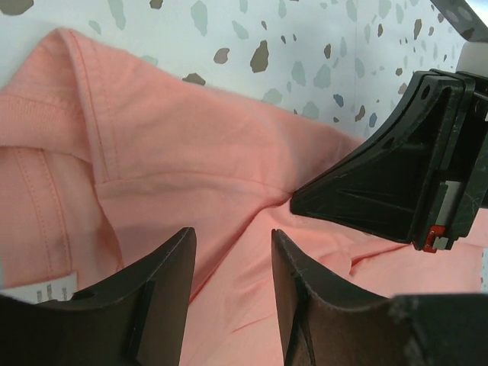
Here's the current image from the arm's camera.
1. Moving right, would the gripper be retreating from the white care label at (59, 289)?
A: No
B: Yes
B
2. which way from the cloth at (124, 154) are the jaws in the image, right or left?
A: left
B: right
B
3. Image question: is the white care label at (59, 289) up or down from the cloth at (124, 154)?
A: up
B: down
B
